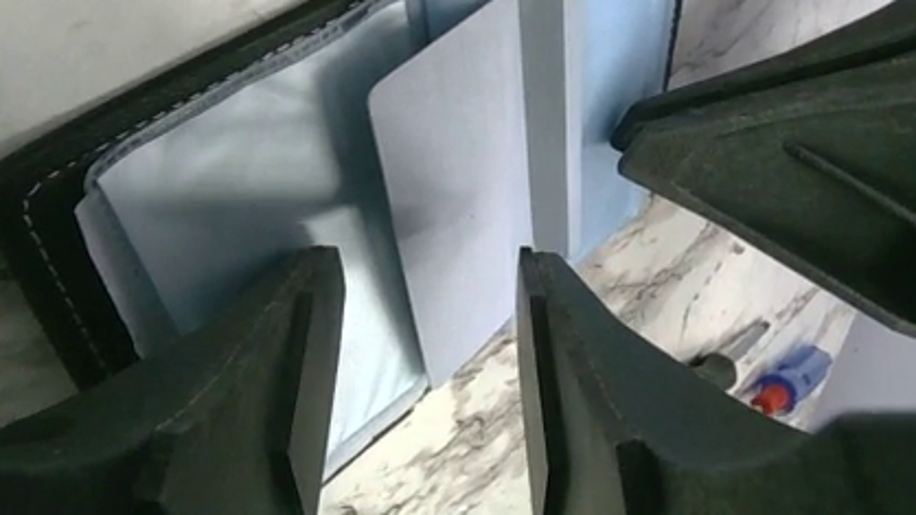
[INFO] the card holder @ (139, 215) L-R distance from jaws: 3.9cm to the left
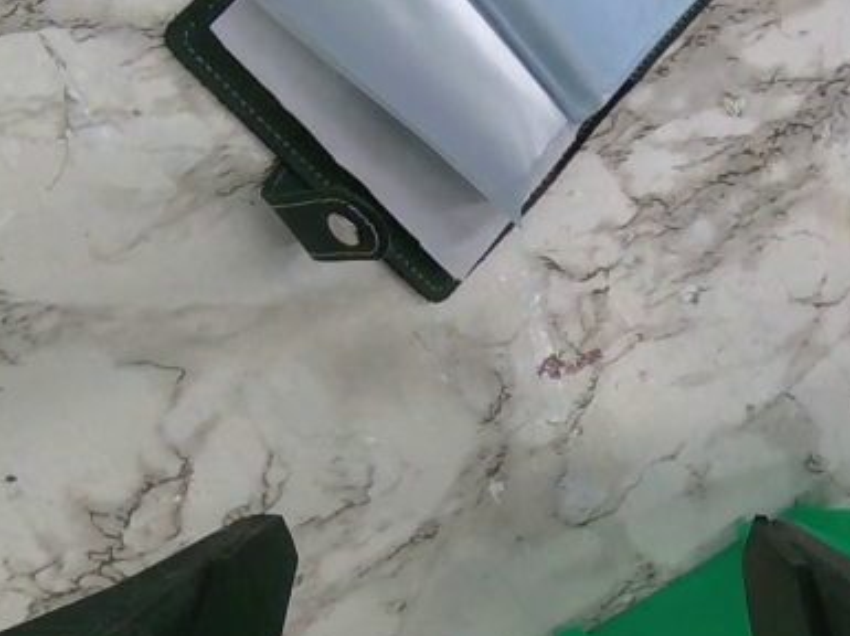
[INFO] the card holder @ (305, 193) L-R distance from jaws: 5.8cm to the left
